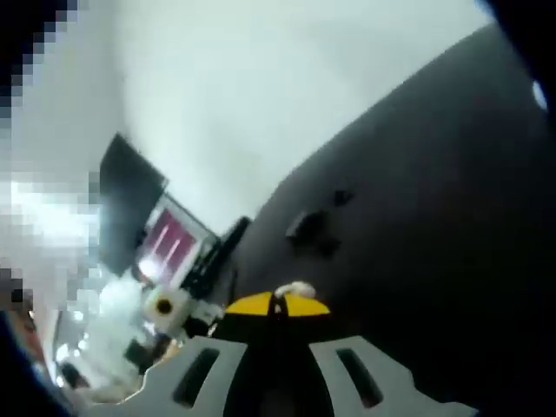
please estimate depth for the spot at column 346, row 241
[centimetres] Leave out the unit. 16.9
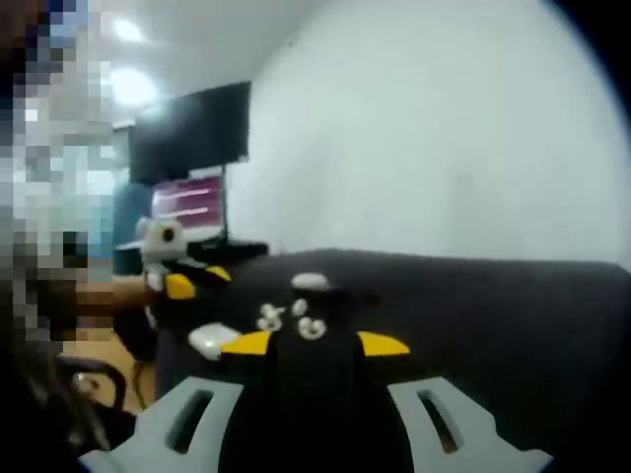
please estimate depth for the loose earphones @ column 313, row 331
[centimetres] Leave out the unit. 21.1
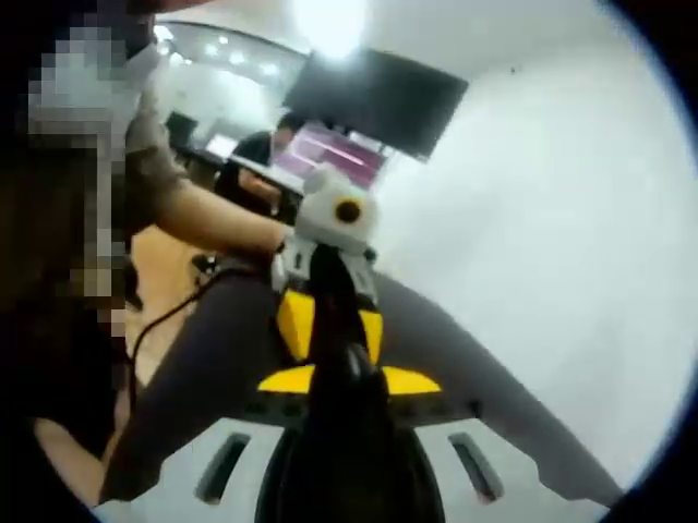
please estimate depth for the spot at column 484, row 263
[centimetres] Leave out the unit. 73.0
